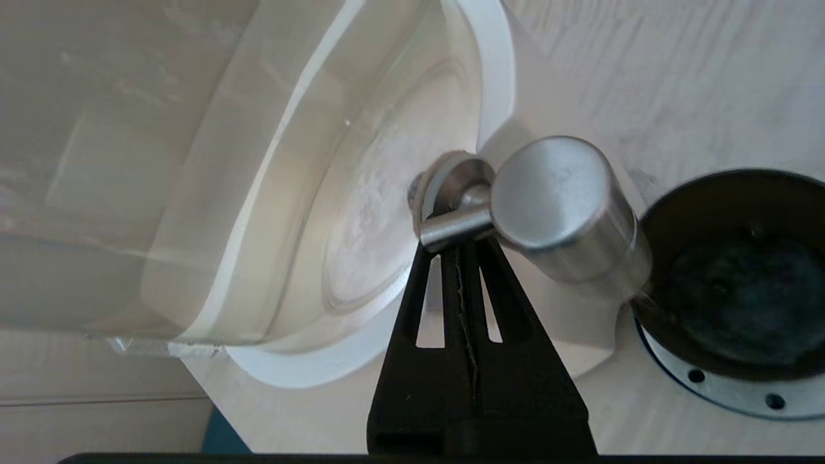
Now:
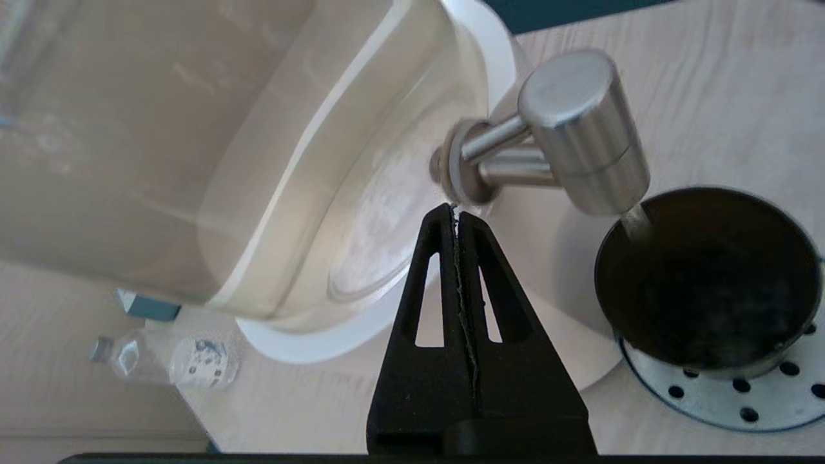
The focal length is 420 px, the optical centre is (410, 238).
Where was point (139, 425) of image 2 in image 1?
[144, 388]
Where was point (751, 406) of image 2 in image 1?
[779, 393]
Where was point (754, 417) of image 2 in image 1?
[780, 405]
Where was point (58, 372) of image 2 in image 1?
[58, 340]
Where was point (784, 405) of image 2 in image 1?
[815, 395]
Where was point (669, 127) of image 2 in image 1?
[693, 83]
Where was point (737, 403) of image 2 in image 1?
[763, 389]
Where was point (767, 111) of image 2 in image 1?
[808, 64]
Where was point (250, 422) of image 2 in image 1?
[252, 391]
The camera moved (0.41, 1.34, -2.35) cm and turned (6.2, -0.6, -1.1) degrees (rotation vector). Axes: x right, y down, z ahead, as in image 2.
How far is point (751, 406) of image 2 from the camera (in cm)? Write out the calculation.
Match in image 1: (779, 393)
Lens distortion: small
With the camera's turn undone = (779, 393) rotated by (-6.2, 0.6, 1.1) degrees = (802, 457)
Shift in x = 802 - 751 = 51 px
Pixels from centre = 802 - 410 = 392 px
Depth = (focal length * move right - pixels from centre * move ahead) / shift = (420 * 0.41 - 392 * (-2.35)) / 51 = (172.2 - (-921.2)) / 51 = 1093.4 / 51 = 21.4 cm
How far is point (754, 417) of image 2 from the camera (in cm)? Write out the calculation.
Match in image 1: (780, 405)
Lens distortion: small
With the camera's turn undone = (780, 405) rotated by (-6.2, 0.6, 1.1) degrees = (804, 470)
Shift in y = 470 - 417 = 53 px
Pixels from centre = 470 - 238 = 232 px
Depth = (focal length * move down - pixels from centre * move ahead) / shift = (420 * 1.34 - 232 * (-2.35)) / 53 = (562.8 - (-545.2)) / 53 = 1108 / 53 = 20.9 cm
